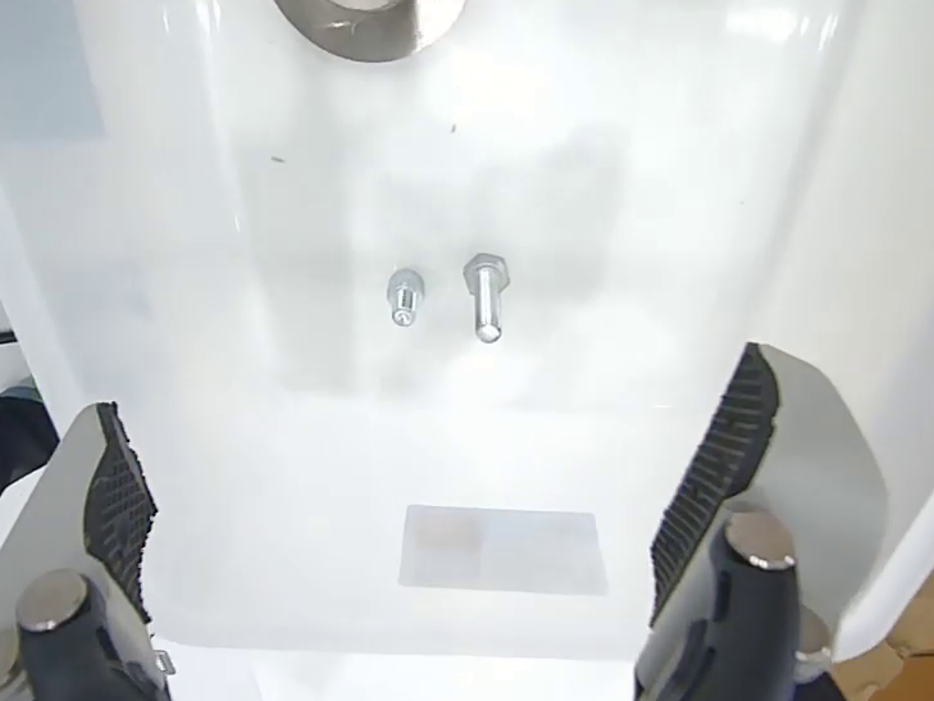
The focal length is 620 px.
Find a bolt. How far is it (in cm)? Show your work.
Pixel: (487, 273)
Opposite edges: (486, 254), (486, 342)
Span in the image = 342 - 254 = 88 px
True span ≈ 2.9 cm
Depth = focal length · true span / span in the image = 620 · 2.9 / 88 = 20.4 cm
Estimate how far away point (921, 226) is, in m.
0.189
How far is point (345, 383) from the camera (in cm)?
23.5
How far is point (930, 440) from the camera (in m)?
0.135
